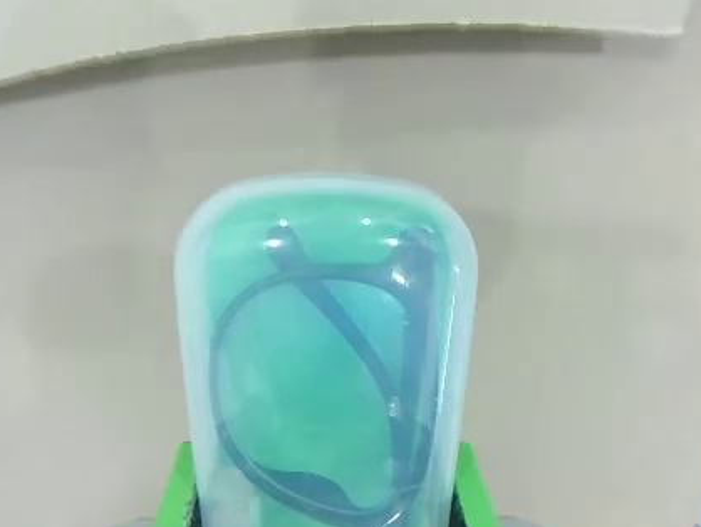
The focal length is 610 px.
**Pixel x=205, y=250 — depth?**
4.6 in

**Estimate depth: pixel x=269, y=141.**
9.4 in

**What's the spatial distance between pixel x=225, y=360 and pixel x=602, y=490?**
11.0 in

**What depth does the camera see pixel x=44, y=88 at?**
8.7 in

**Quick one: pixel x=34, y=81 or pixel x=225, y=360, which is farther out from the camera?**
pixel x=34, y=81

